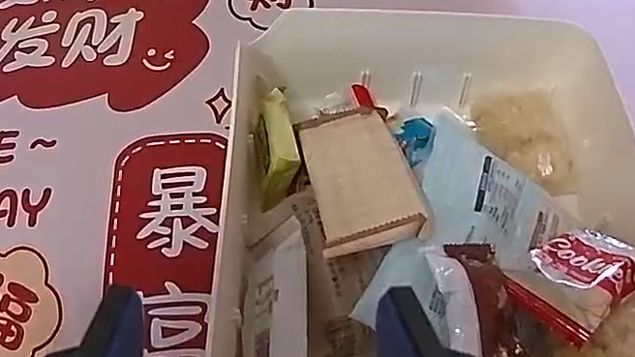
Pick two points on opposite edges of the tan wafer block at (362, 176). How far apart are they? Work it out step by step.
Physical size ≈ 5.5 cm
Endpoints: (313, 189), (409, 165)
Size in pixels = √((409 − 313)² + (189 − 165)²) = 99 px
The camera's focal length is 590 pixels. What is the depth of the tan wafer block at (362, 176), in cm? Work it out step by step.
Depth = focal length × physical size ÷ size in pixels = 590 × 5.5 ÷ 99 = 32.8 cm
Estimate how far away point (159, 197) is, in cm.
39.6
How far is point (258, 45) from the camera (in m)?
0.39
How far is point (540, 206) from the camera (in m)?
0.32
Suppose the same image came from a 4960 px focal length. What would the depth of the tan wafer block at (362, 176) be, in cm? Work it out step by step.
Depth = focal length × physical size ÷ size in pixels = 4960 × 5.5 ÷ 99 = 275.6 cm
